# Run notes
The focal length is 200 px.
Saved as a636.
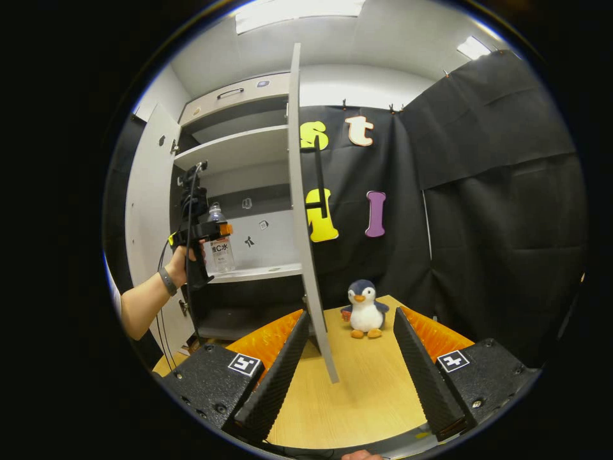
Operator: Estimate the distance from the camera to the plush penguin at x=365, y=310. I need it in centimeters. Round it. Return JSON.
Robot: {"estimate_cm": 58}
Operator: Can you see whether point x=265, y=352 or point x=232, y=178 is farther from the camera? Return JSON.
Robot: {"estimate": "point x=232, y=178"}
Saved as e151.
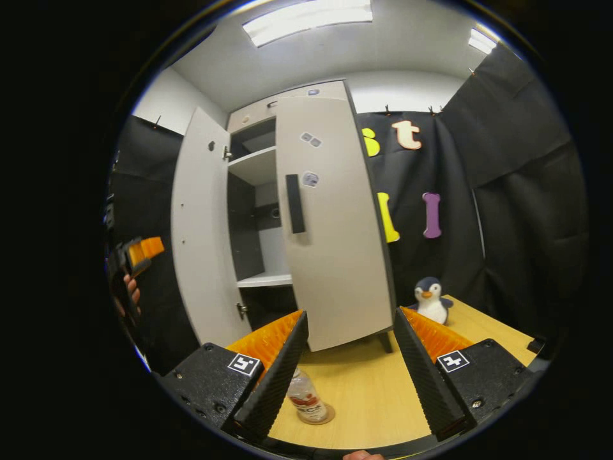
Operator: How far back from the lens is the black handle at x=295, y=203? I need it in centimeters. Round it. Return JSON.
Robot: {"estimate_cm": 43}
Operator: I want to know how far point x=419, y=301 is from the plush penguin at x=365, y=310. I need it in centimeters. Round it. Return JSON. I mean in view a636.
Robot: {"estimate_cm": 78}
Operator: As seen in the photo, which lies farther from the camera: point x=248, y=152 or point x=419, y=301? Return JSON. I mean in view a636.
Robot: {"estimate": "point x=419, y=301"}
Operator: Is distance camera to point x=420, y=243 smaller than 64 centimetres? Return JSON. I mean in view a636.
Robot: {"estimate": false}
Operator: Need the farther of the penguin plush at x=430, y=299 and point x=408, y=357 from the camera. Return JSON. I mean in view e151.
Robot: {"estimate": "penguin plush at x=430, y=299"}
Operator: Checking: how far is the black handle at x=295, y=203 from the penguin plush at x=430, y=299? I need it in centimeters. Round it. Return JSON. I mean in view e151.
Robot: {"estimate_cm": 54}
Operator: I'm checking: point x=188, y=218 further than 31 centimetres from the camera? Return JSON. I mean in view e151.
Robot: {"estimate": true}
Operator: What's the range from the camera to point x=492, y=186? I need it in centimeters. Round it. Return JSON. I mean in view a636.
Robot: {"estimate_cm": 53}
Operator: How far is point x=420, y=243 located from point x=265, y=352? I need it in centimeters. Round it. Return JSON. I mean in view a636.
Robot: {"estimate_cm": 122}
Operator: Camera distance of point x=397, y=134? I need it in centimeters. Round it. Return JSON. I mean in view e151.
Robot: {"estimate_cm": 100}
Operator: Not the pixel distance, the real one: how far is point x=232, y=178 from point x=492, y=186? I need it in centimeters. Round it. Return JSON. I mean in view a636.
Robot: {"estimate_cm": 121}
